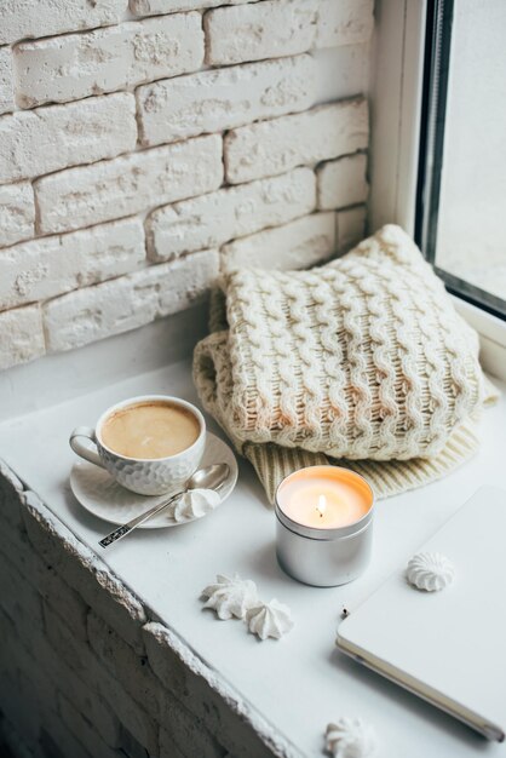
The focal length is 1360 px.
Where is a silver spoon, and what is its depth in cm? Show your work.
Location: (193, 483)
Edges: (99, 544), (228, 465)
Span in the image = √((228 − 99)² + (544 − 465)²) = 151 px
Physical span ≈ 13.9 cm
Depth = focal length × physical span / span in the image = 1360 × 13.9 / 151 = 125.2 cm
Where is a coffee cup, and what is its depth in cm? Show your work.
Location: (145, 442)
Edges: (70, 446), (205, 440)
Span in the image = √((205 − 70)² + (446 − 440)²) = 135 px
Physical span ≈ 12.2 cm
Depth = focal length × physical span / span in the image = 1360 × 12.2 / 135 = 122.9 cm
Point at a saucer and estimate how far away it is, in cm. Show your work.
Location: (132, 503)
Edges: (79, 501), (236, 469)
Span in the image = √((236 − 79)² + (501 − 469)²) = 160 px
Physical span ≈ 14.8 cm
Depth = focal length × physical span / span in the image = 1360 × 14.8 / 160 = 125.8 cm
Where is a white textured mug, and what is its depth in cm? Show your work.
Location: (142, 467)
Edges: (70, 446), (201, 457)
Span in the image = √((201 − 70)² + (457 − 446)²) = 131 px
Physical span ≈ 11.7 cm
Depth = focal length × physical span / span in the image = 1360 × 11.7 / 131 = 121.5 cm
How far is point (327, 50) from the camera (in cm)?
139.4
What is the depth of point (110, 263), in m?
1.345
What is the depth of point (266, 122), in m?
1.380
